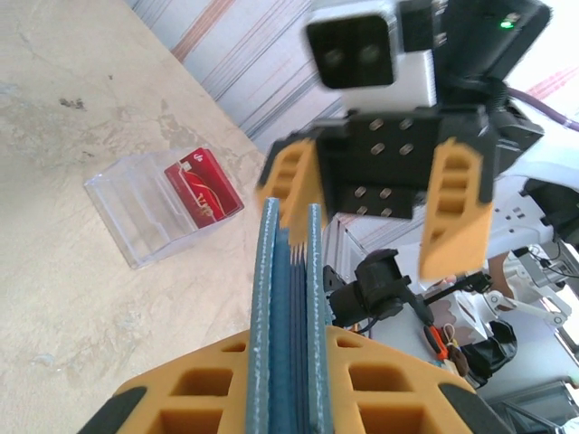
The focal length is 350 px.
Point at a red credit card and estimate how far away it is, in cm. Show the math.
Position in the image: (197, 178)
Edges: (185, 157), (222, 219)
Size in pixels = sqrt((222 - 185)^2 + (219 - 157)^2) = 72 px
Physical size ≈ 8.8 cm
Depth = focal length * physical size / size in pixels = 350 * 8.8 / 72 = 42.8 cm
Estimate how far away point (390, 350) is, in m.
0.08
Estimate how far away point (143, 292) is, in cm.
34.9
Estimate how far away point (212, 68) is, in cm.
73.3
